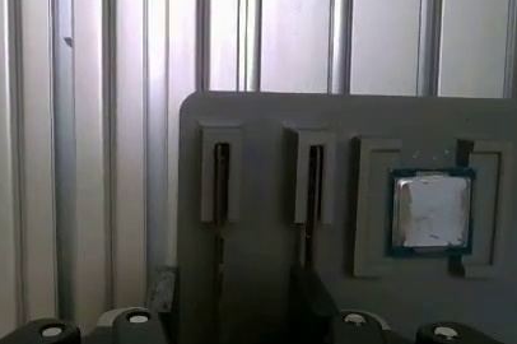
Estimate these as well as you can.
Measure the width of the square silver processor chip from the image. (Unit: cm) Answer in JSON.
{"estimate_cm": 3.2}
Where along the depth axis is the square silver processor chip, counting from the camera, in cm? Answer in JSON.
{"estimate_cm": 20.3}
